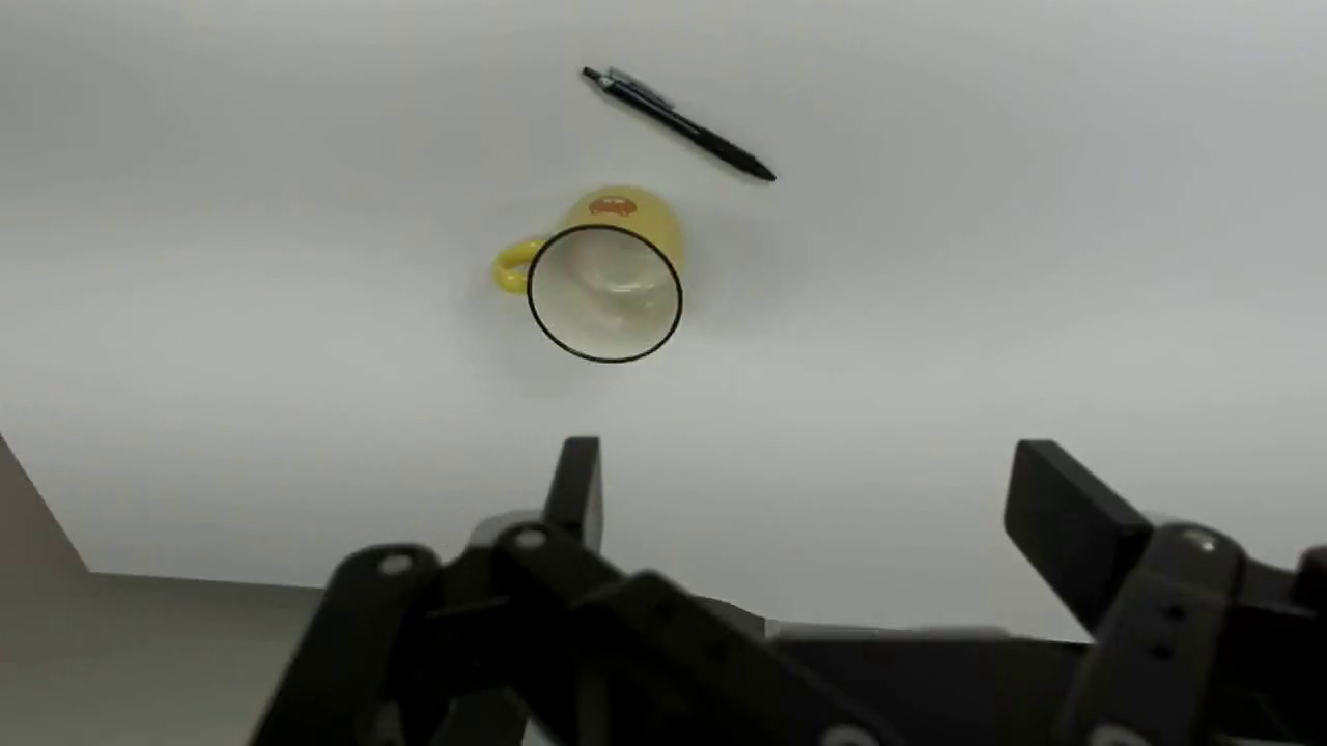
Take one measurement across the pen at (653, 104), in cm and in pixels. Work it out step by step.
Actual size ≈ 13.3 cm
Endpoints: (588, 67), (772, 172)
Size in pixels = √((772 - 588)² + (172 - 67)²) = 212 px
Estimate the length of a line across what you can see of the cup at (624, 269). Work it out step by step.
Actual size ≈ 11.2 cm
Endpoints: (540, 327), (681, 231)
Size in pixels = √((681 - 540)² + (327 - 231)²) = 171 px
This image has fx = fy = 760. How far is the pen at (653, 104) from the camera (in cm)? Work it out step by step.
Distance from the camera = focal length · actual size / size in pixels = 760 · 13.3 / 212 = 47.7 cm
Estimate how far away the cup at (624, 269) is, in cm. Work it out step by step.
Distance from the camera = focal length · actual size / size in pixels = 760 · 11.2 / 171 = 49.8 cm
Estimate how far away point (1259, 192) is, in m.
0.483
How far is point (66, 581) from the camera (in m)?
0.889
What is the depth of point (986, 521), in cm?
66.2
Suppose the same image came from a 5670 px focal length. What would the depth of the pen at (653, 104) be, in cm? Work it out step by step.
Distance from the camera = focal length · actual size / size in pixels = 5670 · 13.3 / 212 = 355.7 cm
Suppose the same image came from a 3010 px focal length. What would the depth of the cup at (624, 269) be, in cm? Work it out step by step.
Distance from the camera = focal length · actual size / size in pixels = 3010 · 11.2 / 171 = 197.1 cm
